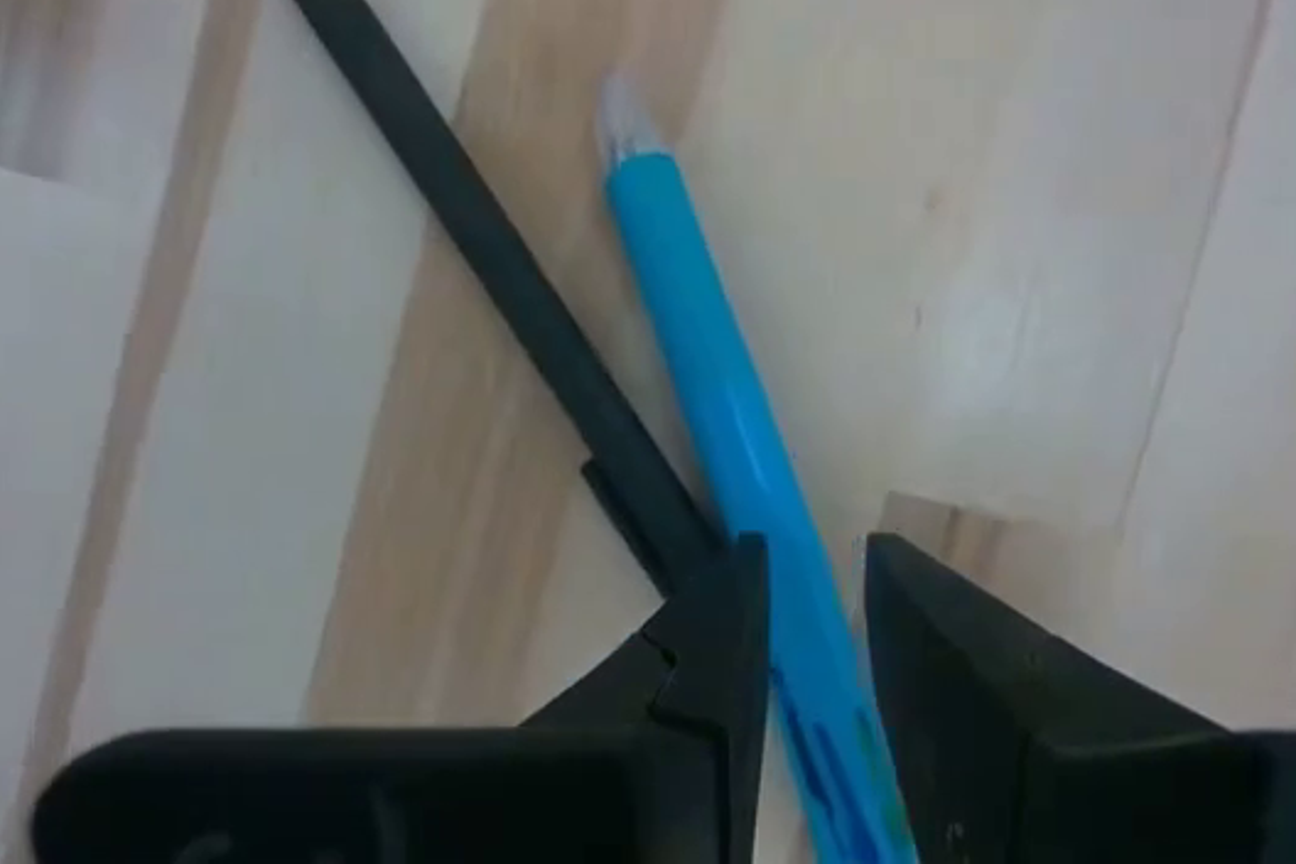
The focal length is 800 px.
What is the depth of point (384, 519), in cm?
13.8
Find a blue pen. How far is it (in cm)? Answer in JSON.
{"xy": [833, 732], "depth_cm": 12.7}
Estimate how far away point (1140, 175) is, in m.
0.142
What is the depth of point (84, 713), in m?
0.137
